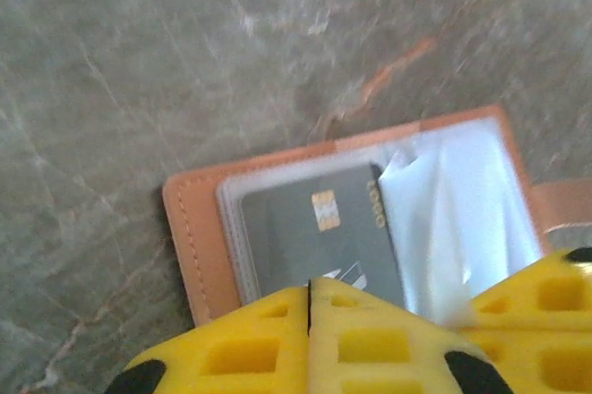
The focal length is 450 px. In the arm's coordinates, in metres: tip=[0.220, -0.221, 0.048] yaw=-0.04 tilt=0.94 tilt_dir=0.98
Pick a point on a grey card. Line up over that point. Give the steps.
Grey card: pixel (317, 228)
Spot straight below the gripper: (248, 299)
Error right in the picture ≈ 0.021 m
Error up in the picture ≈ 0.020 m
Picture right, in the arm's axes = (cos(yaw), sin(yaw)) = (cos(-0.04), sin(-0.04)) = (0.999, -0.040)
Picture up, in the arm's axes = (-sin(yaw), cos(yaw)) = (0.040, 0.999)
Move = error right · picture right + error up · picture up = 0.021 · (0.999, -0.040) + 0.020 · (0.040, 0.999) = (0.022, 0.019) m
New position = tip + move = (0.220, -0.221) + (0.022, 0.019) = (0.242, -0.202) m
Distance to move = √(0.022² + 0.019²) = 0.029 m
Lined up already (within 0.02 m)? 0.029 ≥ 0.02, so no
